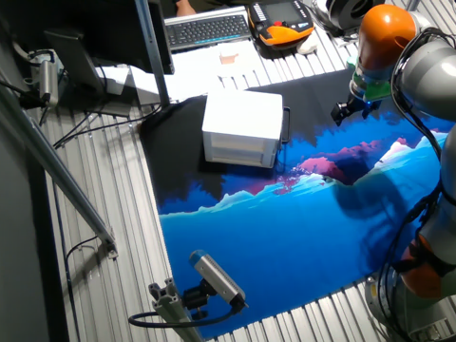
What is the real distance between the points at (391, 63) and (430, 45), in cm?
14.9
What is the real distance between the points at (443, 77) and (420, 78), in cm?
4.5
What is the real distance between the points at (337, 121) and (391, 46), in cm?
36.8
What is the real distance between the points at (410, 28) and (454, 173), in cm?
38.9
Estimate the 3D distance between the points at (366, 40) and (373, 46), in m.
0.027
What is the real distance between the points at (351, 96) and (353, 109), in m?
0.055
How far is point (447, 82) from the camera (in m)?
0.823
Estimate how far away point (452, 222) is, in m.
0.866
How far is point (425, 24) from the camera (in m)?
1.003
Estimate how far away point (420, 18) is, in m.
1.008
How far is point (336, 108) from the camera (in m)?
1.257
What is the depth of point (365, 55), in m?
1.035
